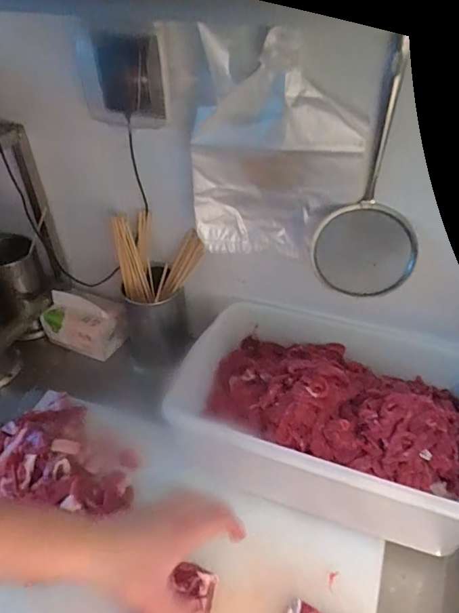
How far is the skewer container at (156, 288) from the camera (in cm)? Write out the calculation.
Endpoints: (144, 209), (166, 363)
Real span ~ 26.1 cm
Apparent span = sqrt((166 - 144)**2 + (363 - 209)**2) = 156 px
Focal length ~ 460 px
Depth = focal length * real span / apparent span = 460 * 26.1 / 156 = 77.0 cm
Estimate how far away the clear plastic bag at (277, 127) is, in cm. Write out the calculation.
Endpoints: (280, 27), (282, 254)
Real span ~ 26.5 cm
Apparent span = sqrt((282 - 280)**2 + (254 - 27)**2) = 227 px
Depth = focal length * real span / apparent span = 460 * 26.5 / 227 = 53.7 cm
